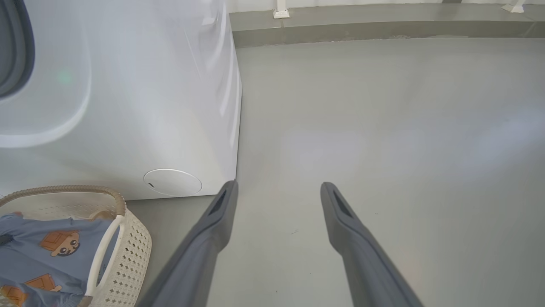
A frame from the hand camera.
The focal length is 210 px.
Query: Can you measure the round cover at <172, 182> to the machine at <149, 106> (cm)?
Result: 18.9 cm.
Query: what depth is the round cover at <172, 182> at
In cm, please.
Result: 40.4 cm.
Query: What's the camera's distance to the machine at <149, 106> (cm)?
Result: 25.8 cm.
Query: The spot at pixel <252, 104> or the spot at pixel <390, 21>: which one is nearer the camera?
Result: The spot at pixel <252, 104>.
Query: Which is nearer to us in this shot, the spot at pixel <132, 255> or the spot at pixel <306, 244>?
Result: The spot at pixel <132, 255>.
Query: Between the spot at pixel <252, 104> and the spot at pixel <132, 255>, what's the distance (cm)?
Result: 49.5 cm.
